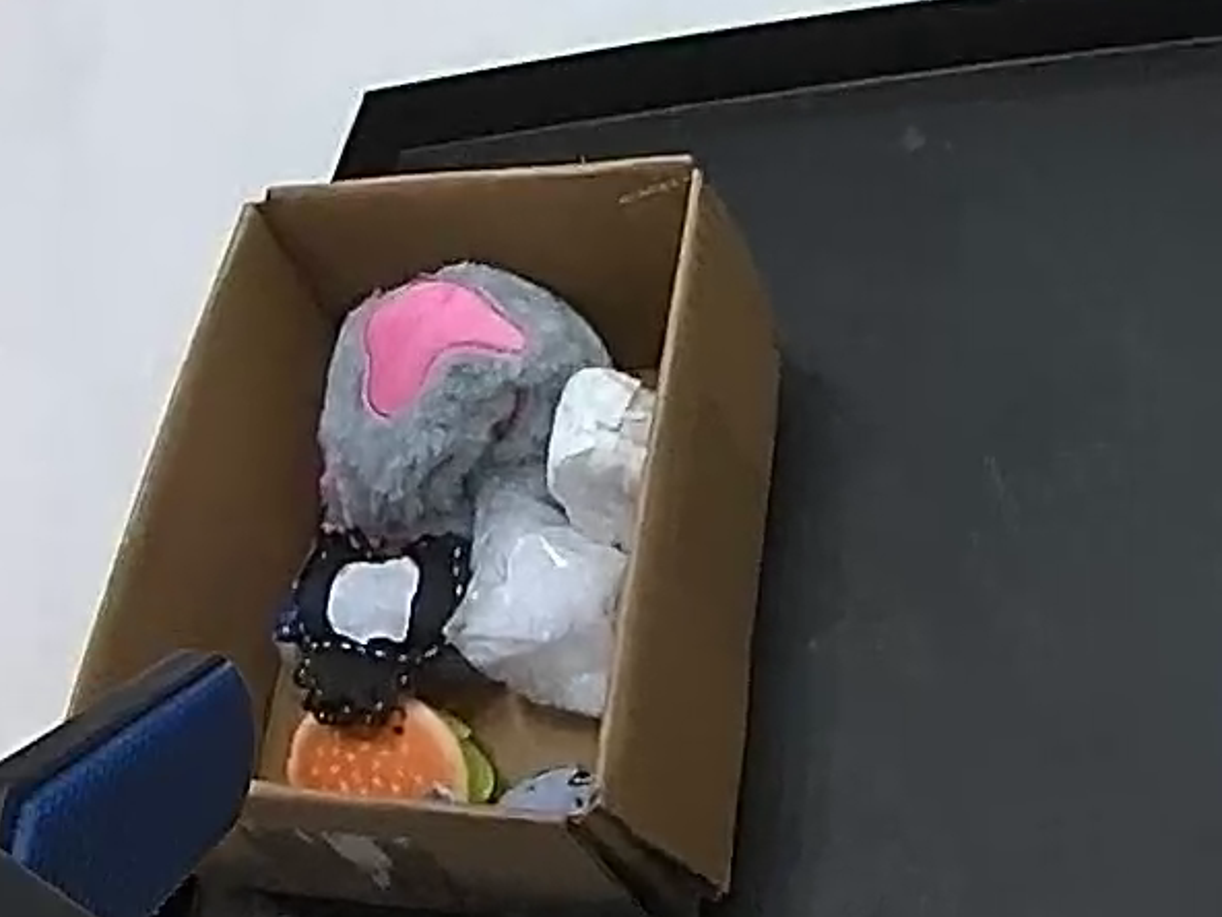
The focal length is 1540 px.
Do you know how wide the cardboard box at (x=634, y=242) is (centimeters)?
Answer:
Around 16.8 cm.
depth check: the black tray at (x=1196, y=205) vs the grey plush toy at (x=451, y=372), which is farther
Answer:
The black tray.
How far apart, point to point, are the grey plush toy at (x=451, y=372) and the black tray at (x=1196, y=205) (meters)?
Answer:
Around 0.241 m.
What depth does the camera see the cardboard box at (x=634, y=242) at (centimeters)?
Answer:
Around 44.2 cm.
